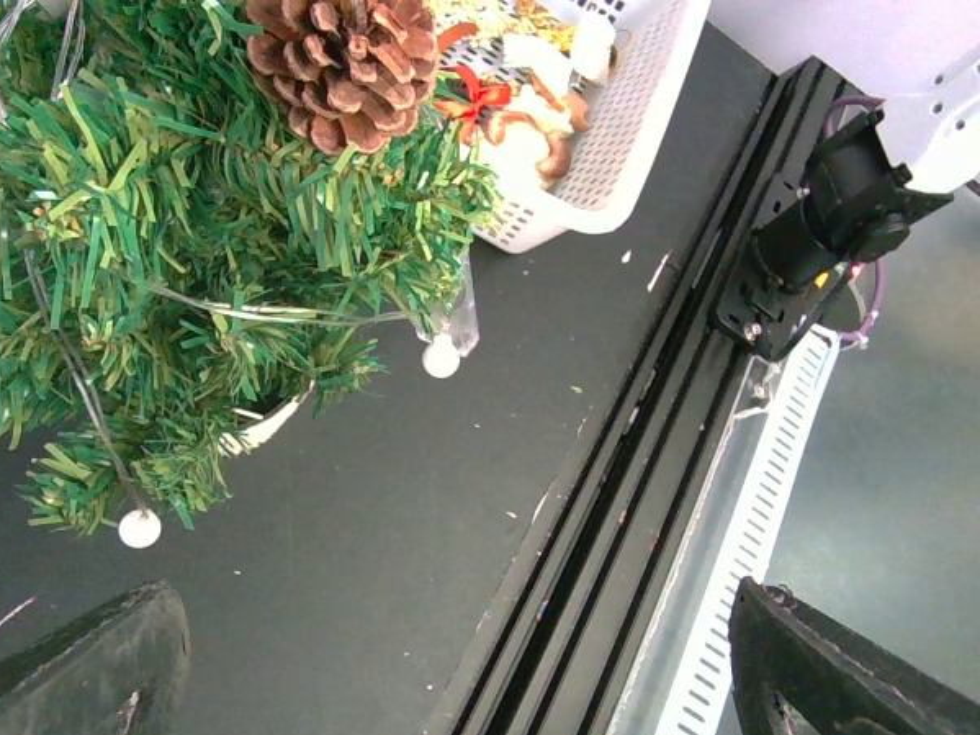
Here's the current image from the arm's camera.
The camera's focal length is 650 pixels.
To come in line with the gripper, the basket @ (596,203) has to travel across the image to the left.
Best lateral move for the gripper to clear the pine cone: right.
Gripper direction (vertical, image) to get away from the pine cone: down.
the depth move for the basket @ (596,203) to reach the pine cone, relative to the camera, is closer
